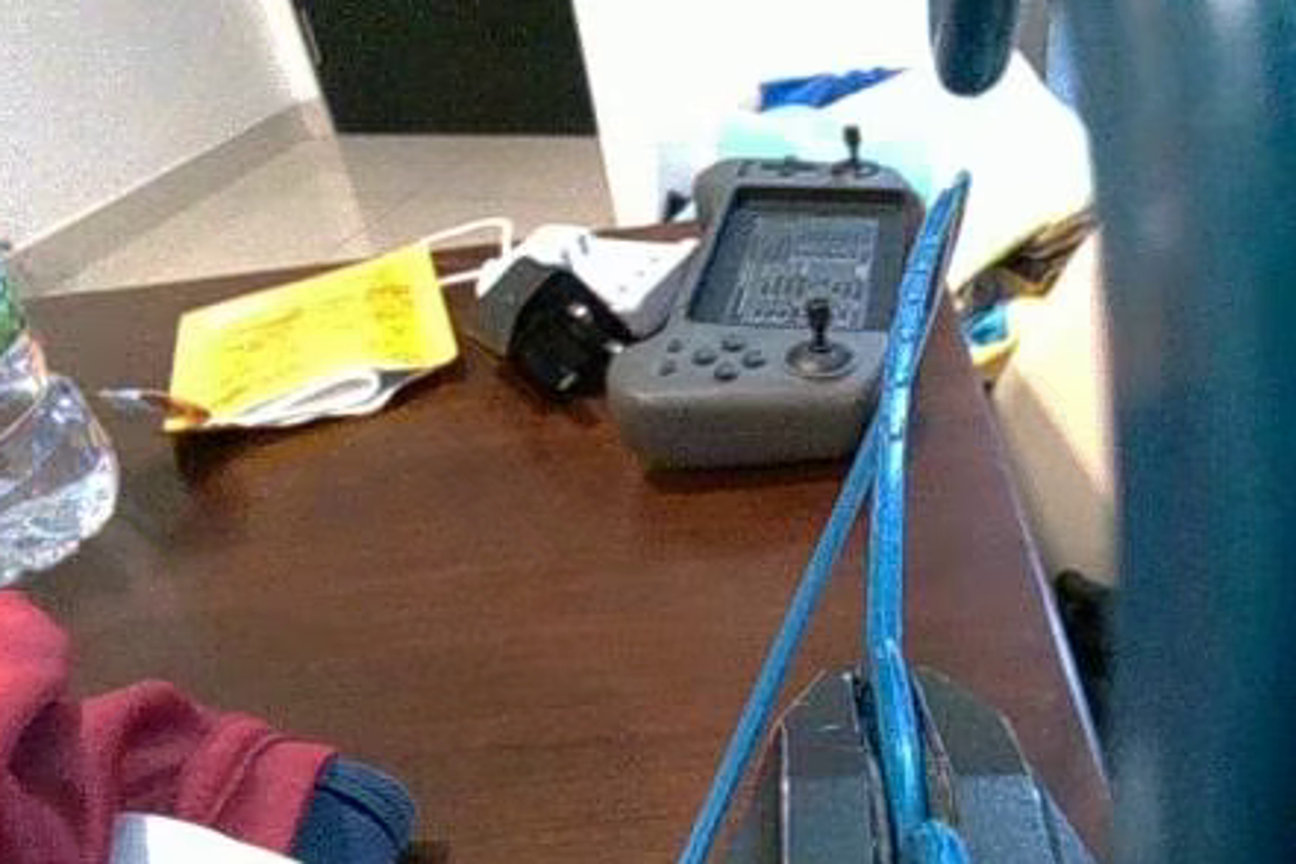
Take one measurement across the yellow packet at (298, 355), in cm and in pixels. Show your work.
Actual size ≈ 12.1 cm
Edge pixels: (171, 392), (445, 313)
Size in the image = √((445 − 171)² + (392 − 313)²) = 285 px
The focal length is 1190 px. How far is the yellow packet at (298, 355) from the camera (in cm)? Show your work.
Depth = focal length × actual size ÷ size in the image = 1190 × 12.1 ÷ 285 = 50.5 cm
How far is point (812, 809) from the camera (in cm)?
8.0
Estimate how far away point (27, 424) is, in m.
0.410
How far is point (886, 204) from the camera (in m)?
0.533
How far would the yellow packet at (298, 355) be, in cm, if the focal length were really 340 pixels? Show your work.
Depth = focal length × actual size ÷ size in the image = 340 × 12.1 ÷ 285 = 14.4 cm
